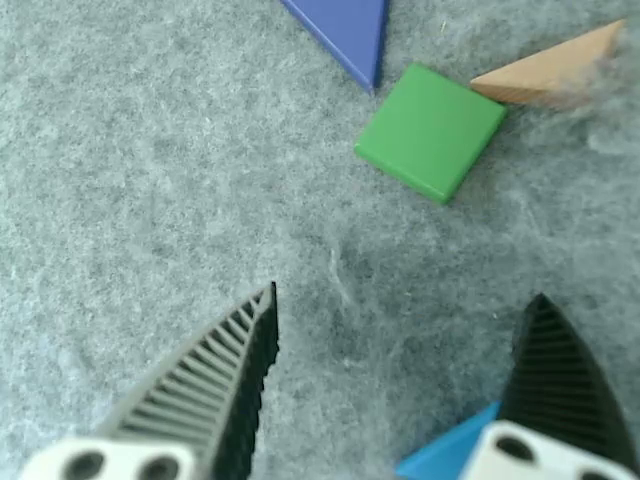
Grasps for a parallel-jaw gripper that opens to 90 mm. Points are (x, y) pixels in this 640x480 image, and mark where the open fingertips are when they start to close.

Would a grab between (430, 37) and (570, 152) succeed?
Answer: Yes

